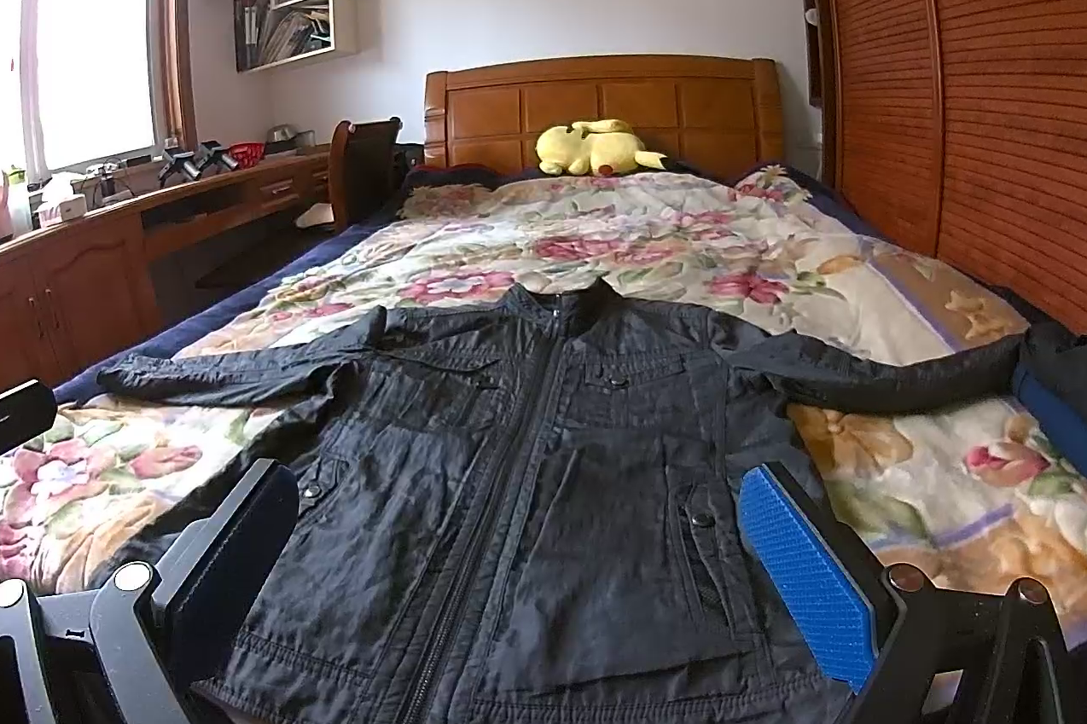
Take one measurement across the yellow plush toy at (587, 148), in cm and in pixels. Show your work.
True span ≈ 37.7 cm
Opposite edges: (537, 151), (642, 145)
Span in pixels = sqrt((642 - 537)^2 + (151 - 145)^2) = 105 px
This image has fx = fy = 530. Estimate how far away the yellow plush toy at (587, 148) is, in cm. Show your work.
Distance from the camera = focal length * true span / span in pixels = 530 * 37.7 / 105 = 190.3 cm
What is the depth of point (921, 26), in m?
0.79
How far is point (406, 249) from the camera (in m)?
1.24
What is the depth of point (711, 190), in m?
1.56
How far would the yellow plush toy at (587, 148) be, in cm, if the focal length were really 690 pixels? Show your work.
Distance from the camera = focal length * true span / span in pixels = 690 * 37.7 / 105 = 247.7 cm
